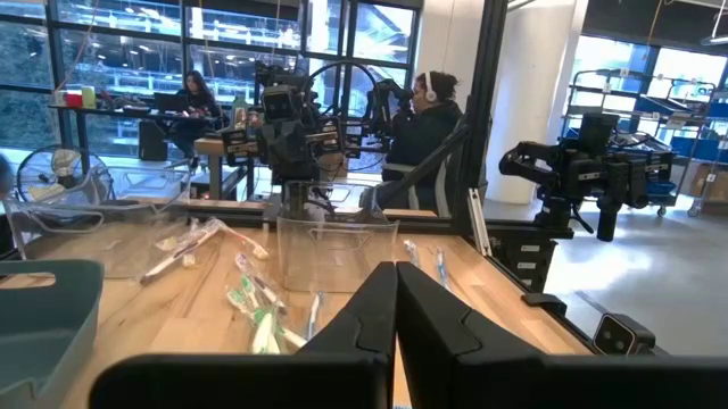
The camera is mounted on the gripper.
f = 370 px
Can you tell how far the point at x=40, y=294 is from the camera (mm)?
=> 361 millimetres, roughly.
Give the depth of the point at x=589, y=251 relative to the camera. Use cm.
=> I'd estimate 331.4 centimetres.
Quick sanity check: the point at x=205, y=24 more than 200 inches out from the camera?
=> No
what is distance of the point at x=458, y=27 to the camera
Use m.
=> The point at x=458, y=27 sits about 4.181 metres away.
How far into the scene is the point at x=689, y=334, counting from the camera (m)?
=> The depth is 2.113 metres.
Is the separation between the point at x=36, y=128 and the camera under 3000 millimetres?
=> No
